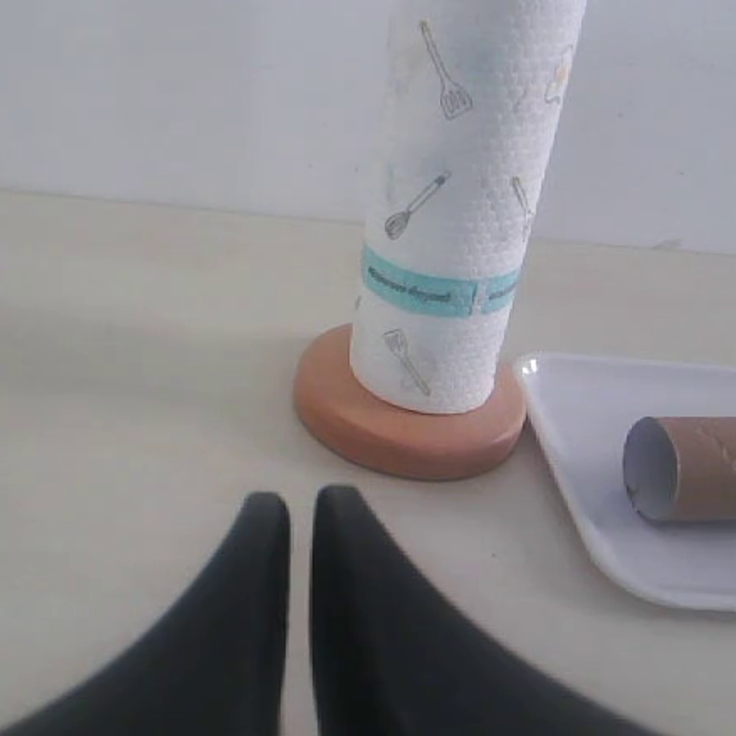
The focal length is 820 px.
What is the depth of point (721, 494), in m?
0.367
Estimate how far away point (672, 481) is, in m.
0.370
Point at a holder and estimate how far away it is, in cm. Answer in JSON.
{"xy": [405, 427], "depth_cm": 40.8}
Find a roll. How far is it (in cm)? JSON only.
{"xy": [456, 184], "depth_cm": 34.1}
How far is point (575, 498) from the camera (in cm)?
39.9
